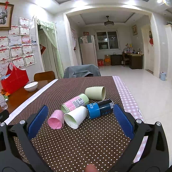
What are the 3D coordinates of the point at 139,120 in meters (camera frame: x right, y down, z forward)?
(0.058, 0.038, 0.069)

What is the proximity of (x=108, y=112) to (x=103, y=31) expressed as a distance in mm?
5353

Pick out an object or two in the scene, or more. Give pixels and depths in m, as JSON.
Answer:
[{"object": "pink-and-green labelled cup", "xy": [75, 103], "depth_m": 0.365}, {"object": "blue-and-black printed cup", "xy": [100, 108], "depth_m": 0.317}, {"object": "plain pale green cup", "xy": [95, 93], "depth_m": 0.430}, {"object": "crumpled pink paper cup", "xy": [56, 119], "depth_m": 0.291}]

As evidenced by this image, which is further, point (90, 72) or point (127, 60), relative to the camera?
point (127, 60)

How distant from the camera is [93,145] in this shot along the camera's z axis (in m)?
0.219

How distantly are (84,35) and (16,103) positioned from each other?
4198mm

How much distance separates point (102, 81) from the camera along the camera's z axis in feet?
2.320

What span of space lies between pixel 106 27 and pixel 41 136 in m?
5.612

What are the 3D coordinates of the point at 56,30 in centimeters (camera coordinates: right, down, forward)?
(-91.6, -179.6, 207.2)

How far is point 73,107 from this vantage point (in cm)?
35.2

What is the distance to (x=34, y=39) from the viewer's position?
1258 millimetres

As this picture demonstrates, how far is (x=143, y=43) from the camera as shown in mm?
2716

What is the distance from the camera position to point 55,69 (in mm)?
2521

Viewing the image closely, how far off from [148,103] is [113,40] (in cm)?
449.2

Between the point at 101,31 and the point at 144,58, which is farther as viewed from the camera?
the point at 101,31

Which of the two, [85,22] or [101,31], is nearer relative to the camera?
[85,22]

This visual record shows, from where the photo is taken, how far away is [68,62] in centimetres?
248.5

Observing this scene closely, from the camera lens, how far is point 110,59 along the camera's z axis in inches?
183.66
